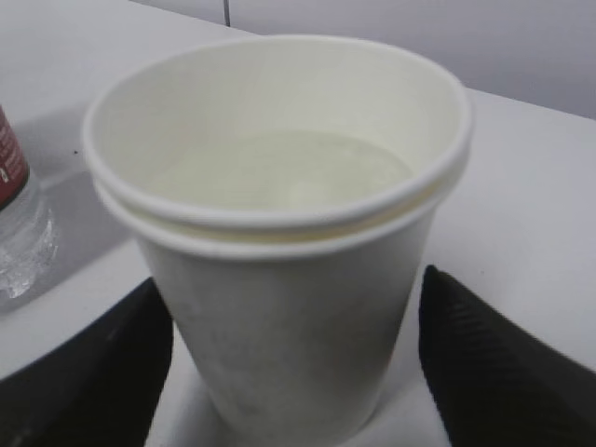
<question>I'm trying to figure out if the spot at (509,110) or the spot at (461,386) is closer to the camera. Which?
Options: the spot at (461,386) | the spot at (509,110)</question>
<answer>the spot at (461,386)</answer>
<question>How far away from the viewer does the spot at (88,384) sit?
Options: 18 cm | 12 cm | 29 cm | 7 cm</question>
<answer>7 cm</answer>
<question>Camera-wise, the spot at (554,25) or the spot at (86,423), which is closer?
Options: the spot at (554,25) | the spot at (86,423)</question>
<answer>the spot at (86,423)</answer>
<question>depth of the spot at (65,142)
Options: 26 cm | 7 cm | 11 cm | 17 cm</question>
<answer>26 cm</answer>
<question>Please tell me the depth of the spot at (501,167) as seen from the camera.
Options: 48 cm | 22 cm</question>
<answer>22 cm</answer>
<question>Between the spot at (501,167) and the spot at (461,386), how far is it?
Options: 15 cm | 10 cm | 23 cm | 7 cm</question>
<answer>15 cm</answer>
